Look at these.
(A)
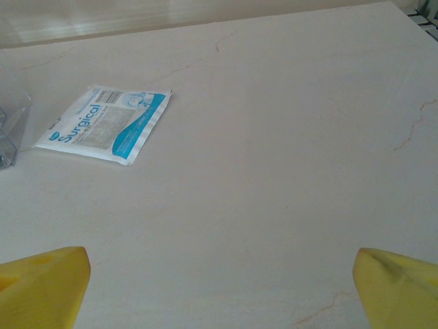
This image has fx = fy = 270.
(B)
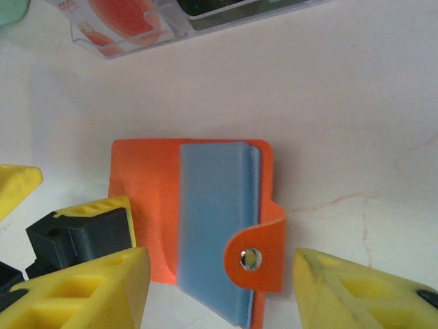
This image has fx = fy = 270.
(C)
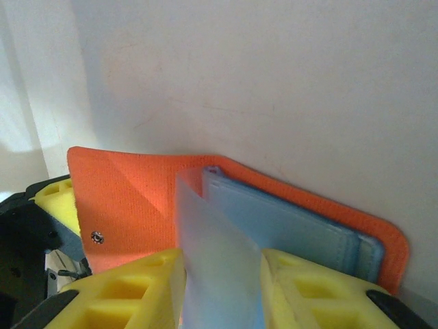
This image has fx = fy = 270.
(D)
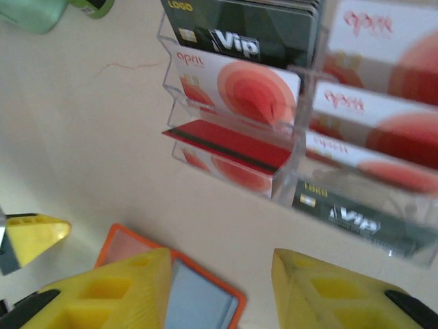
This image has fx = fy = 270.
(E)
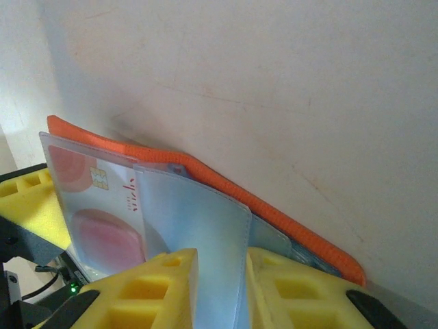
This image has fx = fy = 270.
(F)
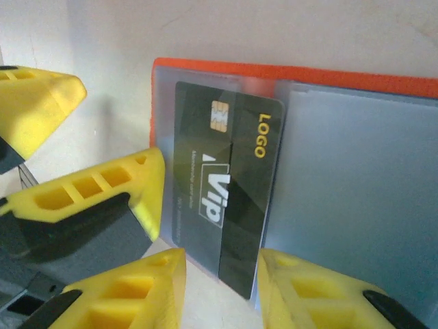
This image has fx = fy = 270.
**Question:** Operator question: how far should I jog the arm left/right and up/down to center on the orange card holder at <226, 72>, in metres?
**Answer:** 0.002 meters right, then 0.056 meters up

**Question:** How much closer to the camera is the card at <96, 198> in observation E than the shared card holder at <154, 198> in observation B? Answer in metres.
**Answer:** 0.061 meters

